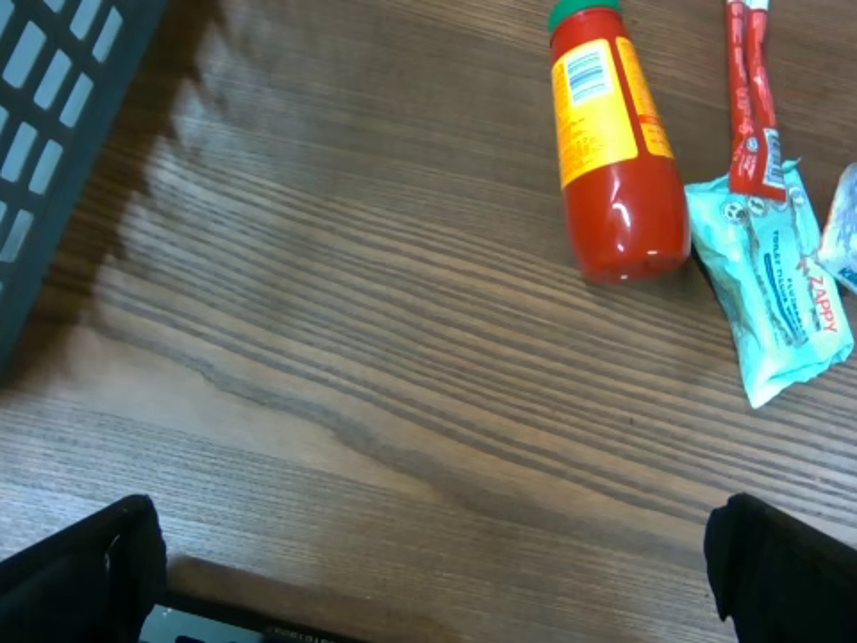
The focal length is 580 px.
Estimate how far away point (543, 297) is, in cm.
33.6
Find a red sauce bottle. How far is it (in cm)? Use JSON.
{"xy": [627, 213], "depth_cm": 28.4}
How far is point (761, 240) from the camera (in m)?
0.312
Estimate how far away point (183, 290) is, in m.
0.331
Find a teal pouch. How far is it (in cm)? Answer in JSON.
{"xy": [754, 233], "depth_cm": 31.2}
